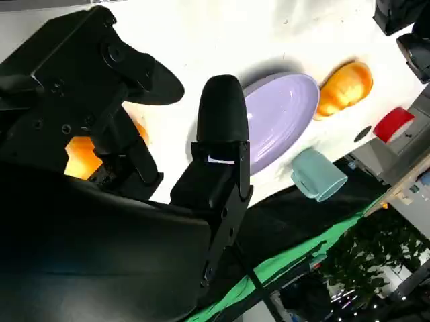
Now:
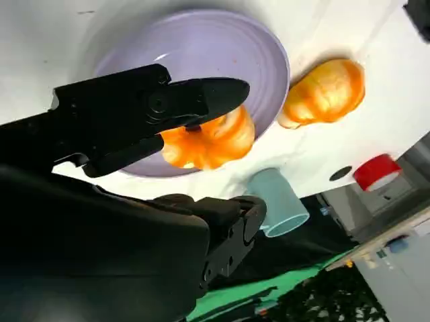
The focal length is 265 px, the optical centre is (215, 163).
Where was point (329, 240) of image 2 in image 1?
[363, 189]
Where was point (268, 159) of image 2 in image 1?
[305, 143]
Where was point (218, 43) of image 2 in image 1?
[272, 89]
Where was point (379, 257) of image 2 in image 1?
[412, 192]
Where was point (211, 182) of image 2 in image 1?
[267, 171]
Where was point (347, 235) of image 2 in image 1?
[378, 180]
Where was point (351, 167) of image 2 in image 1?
[370, 126]
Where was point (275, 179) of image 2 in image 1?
[313, 155]
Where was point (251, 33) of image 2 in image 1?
[293, 78]
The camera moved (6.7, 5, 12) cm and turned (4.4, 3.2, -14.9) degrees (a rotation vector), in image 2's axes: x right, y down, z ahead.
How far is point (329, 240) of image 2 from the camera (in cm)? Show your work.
In image 1: (363, 189)
Lens distortion: small
Without the rotation = (363, 189) rotated by (-4.4, -3.2, 14.9) degrees = (332, 244)
Disparity in y = 244 − 240 = 4 px, too small to triangulate
Depth ≈ 101.1 cm
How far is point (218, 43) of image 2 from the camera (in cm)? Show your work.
In image 1: (272, 89)
Lens distortion: small
Without the rotation = (272, 89) rotated by (-4.4, -3.2, 14.9) degrees = (270, 126)
Disparity in y = 126 − 43 = 83 px
Pixels from centre = 126 − 163 = -37 px
Depth = (focal length × move down − pixels from centre × move ahead) / disparity = (265 × 5 − (-37) × 12) / 83 = (1325 − (-444)) / 83 = 1769 / 83 = 21.3 cm
